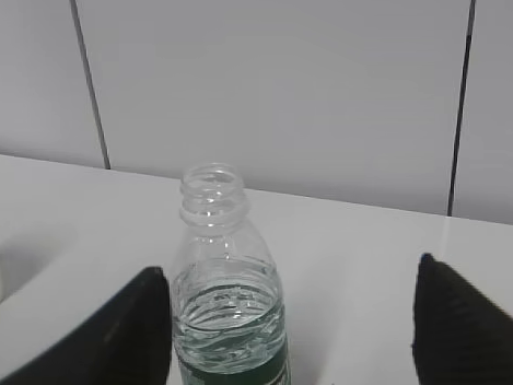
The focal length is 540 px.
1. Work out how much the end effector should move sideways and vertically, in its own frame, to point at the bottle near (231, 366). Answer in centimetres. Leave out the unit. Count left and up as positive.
[2.8, -12.2]
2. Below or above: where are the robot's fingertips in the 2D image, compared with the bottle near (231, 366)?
above
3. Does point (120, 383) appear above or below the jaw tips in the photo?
below
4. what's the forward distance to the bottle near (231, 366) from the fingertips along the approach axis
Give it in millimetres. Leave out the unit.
107
